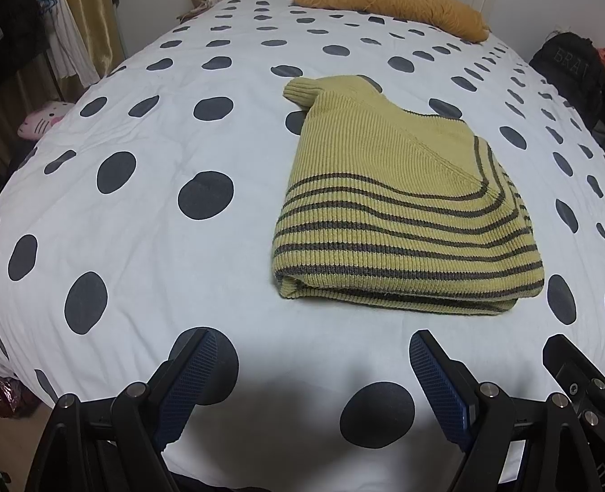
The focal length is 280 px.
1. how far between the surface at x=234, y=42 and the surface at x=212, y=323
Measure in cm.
~64.0 cm
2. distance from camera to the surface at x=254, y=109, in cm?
~34.5 cm
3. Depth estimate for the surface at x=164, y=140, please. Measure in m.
~0.309 m
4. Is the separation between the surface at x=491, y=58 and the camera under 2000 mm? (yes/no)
Yes
